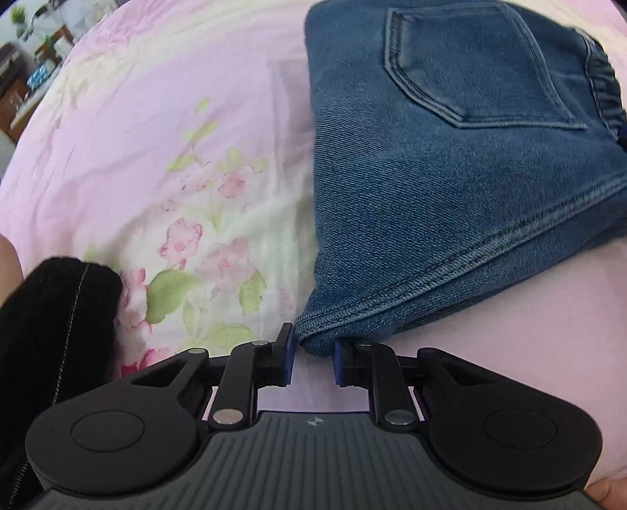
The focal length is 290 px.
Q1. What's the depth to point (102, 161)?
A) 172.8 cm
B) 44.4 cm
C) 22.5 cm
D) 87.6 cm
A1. C)

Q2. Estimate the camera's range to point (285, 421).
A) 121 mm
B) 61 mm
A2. B)

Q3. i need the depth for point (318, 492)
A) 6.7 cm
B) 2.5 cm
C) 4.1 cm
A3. C)

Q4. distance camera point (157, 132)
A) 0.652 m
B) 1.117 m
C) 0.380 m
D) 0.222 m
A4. D)

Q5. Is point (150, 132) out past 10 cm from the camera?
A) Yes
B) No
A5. A)

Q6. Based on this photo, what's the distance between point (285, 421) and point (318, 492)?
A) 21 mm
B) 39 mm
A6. A)

